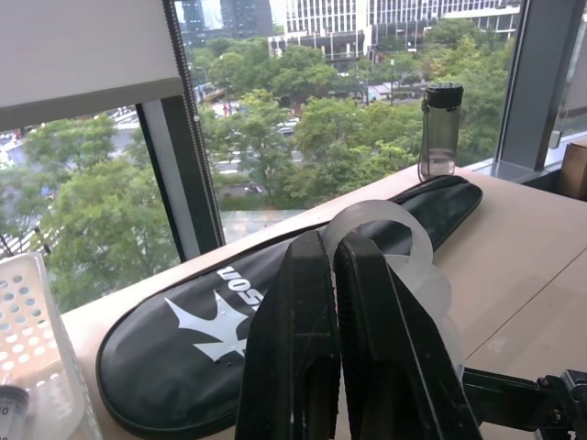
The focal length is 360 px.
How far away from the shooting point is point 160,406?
317mm

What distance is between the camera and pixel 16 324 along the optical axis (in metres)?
0.33

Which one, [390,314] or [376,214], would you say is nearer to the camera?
[390,314]

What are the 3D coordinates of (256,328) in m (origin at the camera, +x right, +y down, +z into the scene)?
(-0.007, 0.021, 0.069)

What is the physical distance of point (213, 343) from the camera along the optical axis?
0.35 m

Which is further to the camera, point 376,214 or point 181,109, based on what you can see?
point 181,109

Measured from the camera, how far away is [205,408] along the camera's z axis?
1.018 feet

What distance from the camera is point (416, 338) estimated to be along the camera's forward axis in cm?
6.2

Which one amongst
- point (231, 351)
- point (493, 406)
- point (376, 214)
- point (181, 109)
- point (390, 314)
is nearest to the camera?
point (390, 314)

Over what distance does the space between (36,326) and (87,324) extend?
10.0 centimetres

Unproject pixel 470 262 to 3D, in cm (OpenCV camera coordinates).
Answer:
(23.7, 5.6, 48.9)

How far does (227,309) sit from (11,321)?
200 mm

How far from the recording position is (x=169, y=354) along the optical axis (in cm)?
34.9

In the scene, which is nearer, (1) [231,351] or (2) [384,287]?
(2) [384,287]

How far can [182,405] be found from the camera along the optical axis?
31.4cm

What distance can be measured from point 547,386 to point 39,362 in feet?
1.39

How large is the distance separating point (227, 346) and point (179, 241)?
18.08 inches

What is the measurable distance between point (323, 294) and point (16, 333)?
0.39 m

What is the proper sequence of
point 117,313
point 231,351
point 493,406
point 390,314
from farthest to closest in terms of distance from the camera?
point 117,313 > point 231,351 > point 493,406 > point 390,314

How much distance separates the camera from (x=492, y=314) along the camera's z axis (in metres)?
0.41

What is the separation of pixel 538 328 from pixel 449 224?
19.5 centimetres

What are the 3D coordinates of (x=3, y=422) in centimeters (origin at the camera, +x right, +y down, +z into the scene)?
(-23.8, 16.4, 29.2)

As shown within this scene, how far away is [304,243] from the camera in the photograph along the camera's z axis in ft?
0.28
